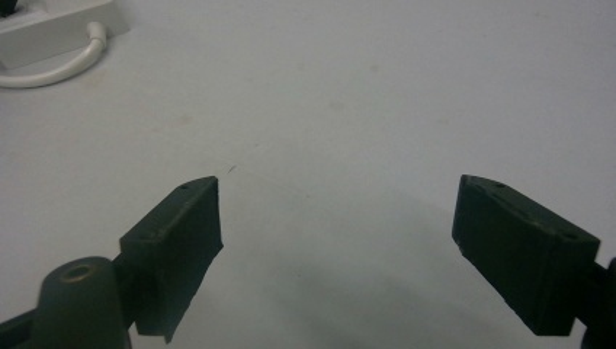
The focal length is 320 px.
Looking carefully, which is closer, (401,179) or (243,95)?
(401,179)

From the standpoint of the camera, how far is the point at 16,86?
20.6 centimetres

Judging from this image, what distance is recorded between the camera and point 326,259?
124 millimetres

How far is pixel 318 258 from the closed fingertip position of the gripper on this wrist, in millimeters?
30

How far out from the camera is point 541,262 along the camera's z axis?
66mm

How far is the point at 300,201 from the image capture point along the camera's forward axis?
14.2 cm

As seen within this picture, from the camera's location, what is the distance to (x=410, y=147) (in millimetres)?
157

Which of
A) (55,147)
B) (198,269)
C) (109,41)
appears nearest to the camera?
(198,269)

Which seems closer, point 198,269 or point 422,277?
point 198,269

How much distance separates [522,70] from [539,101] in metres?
0.03

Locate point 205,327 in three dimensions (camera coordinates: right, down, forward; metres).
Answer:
(-0.036, 0.055, 0.112)

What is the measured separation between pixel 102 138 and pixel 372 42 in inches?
7.09

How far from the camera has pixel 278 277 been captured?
0.12m

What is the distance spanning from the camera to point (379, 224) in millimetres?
132

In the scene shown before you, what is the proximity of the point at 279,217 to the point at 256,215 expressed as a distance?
10mm

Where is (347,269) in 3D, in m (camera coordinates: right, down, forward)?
(0.016, 0.037, 0.121)

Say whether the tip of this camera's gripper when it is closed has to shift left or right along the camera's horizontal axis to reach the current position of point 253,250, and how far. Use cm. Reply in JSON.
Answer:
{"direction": "left", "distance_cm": 3.1}

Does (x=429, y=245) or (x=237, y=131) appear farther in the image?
(x=237, y=131)

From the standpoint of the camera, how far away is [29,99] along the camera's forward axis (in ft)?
0.67

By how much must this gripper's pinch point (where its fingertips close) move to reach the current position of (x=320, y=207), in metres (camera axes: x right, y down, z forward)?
(-0.003, 0.008, 0.027)

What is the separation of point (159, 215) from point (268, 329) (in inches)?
2.45

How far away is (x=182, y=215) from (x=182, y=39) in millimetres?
212

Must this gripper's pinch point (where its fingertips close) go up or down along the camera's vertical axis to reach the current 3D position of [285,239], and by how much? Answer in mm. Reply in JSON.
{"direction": "down", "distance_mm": 20}

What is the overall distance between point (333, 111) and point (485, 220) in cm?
11.0

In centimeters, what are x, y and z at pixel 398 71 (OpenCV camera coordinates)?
(5.6, -6.3, 19.5)

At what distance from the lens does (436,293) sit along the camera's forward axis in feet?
0.37

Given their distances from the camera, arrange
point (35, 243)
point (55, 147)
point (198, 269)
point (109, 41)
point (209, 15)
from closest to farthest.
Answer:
point (198, 269) → point (35, 243) → point (55, 147) → point (109, 41) → point (209, 15)
